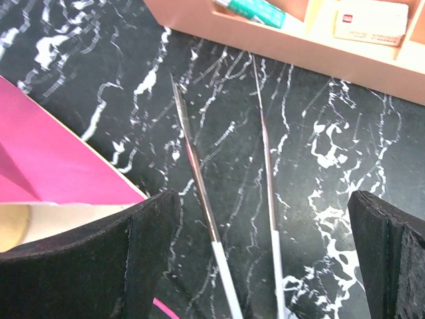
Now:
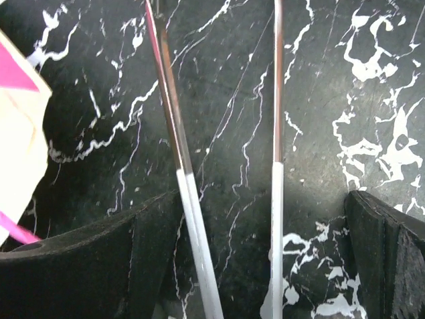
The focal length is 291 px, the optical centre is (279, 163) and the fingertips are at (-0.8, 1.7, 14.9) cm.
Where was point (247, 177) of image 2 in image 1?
[256, 240]
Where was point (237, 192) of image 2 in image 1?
[250, 251]
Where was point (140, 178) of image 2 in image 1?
[185, 248]
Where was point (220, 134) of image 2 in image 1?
[235, 212]
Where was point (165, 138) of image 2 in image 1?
[199, 218]
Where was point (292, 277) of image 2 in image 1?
[292, 306]
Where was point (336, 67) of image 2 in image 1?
[307, 160]
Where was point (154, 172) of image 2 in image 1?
[193, 243]
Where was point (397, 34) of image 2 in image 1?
[345, 134]
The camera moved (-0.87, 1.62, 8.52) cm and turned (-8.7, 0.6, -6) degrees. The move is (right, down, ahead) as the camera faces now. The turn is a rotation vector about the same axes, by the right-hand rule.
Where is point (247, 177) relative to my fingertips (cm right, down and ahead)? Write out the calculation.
In image 1: (256, 240)
Lens distortion: small
With the camera's turn undone = (256, 240) rotated by (8.7, -0.6, 6) degrees = (248, 191)
Disparity in y = 191 - 177 = 14 px
Pixels from centre = 191 - 163 = 28 px
Depth = (focal length * move down - pixels from centre * move ahead) / disparity = (291 * 1.62 - 28 * 8.52) / 14 = (471.42 - 238.56) / 14 = 232.86 / 14 = 16.6 cm
Right of the camera = (x - centre x) * depth / focal length = (247 - 279) * 16.6 / 291 = -1.8 cm
Down from the camera = (y - centre y) * depth / focal length = (177 - 163) * 16.6 / 291 = 0.8 cm
Offset = (right, down, depth) - fingertips = (-1.8, 0.8, 16.6) - (-0.8, 1.7, 14.9) = (-1.0, -0.9, 1.7) cm
Between the fingers? no
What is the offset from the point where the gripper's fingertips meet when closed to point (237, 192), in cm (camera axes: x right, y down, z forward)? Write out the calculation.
In image 1: (250, 251)
Lens distortion: small
With the camera's turn undone = (250, 251) rotated by (8.7, -0.6, 6) degrees = (241, 201)
Disparity in y = 201 - 192 = 9 px, too small to triangulate
Depth by eye ~ 15.7 cm
Right of the camera = (x - centre x) * depth / focal length = (237 - 279) * 15.7 / 291 = -2.3 cm
Down from the camera = (y - centre y) * depth / focal length = (192 - 163) * 15.7 / 291 = 1.6 cm
Offset = (right, down, depth) - fingertips = (-2.3, 1.6, 15.7) - (-0.8, 1.7, 14.9) = (-1.5, -0.1, 0.8) cm
Between the fingers? maybe
